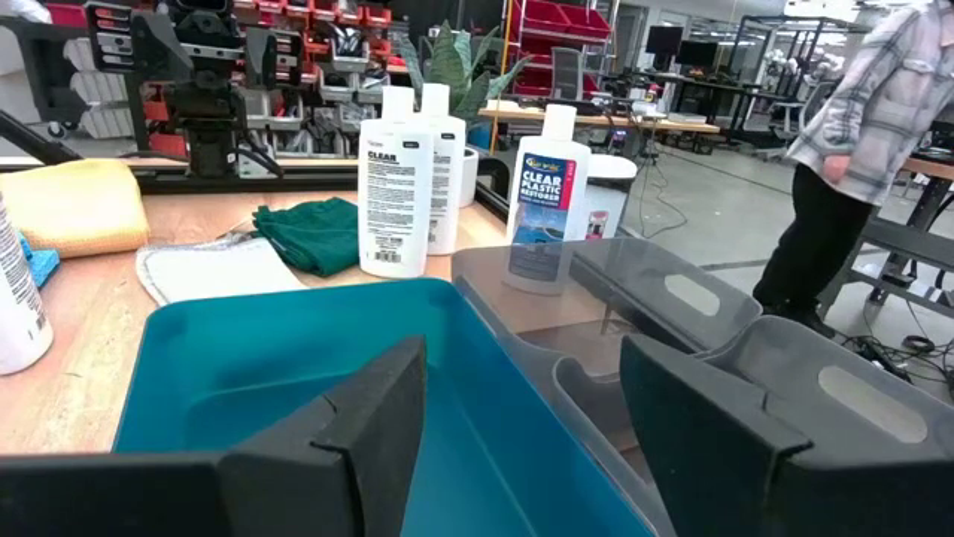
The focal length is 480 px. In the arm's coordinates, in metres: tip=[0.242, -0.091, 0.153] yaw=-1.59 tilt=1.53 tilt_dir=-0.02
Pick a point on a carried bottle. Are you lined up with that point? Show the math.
Carried bottle: at (24, 325)
Spot straight below the gripper: below the picture
Gap right in the picture ~ -0.293 m
Gap up in the picture ~ 0.173 m
Picture right, in the arm's axes = (cos(yaw), sin(yaw)) = (cos(-1.59), sin(-1.59)) = (-0.019, -1.000)
Picture up, in the arm's axes = (-sin(yaw), cos(yaw)) = (1.000, -0.019)
Move = gap right * picture right + gap up * picture up = -0.293 * (-0.019, -1.000) + 0.173 * (1.000, -0.019) = (0.179, 0.290) m
Goal = tip + move = (0.242, -0.091) + (0.179, 0.290) = (0.421, 0.199) m
Distance to move = sqrt(0.179**2 + 0.290**2) = 0.341 m
Lined up (within 0.02 m)? 0.341 >= 0.02, so no
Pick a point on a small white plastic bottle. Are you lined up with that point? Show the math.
Small white plastic bottle: at (547, 188)
Spot straight below the gripper: below the picture
Gap right in the picture ~ 0.054 m
Gap up in the picture ~ 0.345 m
Picture right, in the arm's axes = (cos(yaw), sin(yaw)) = (cos(-1.59), sin(-1.59)) = (-0.019, -1.000)
Picture up, in the arm's axes = (-sin(yaw), cos(yaw)) = (1.000, -0.019)
Move = gap right * picture right + gap up * picture up = 0.054 * (-0.019, -1.000) + 0.345 * (1.000, -0.019) = (0.344, -0.061) m
Goal = tip + move = (0.242, -0.091) + (0.344, -0.061) = (0.586, -0.152) m
Distance to move = sqrt(0.344**2 + (-0.061)**2) = 0.349 m
Lined up (within 0.02 m)? 0.349 >= 0.02, so no
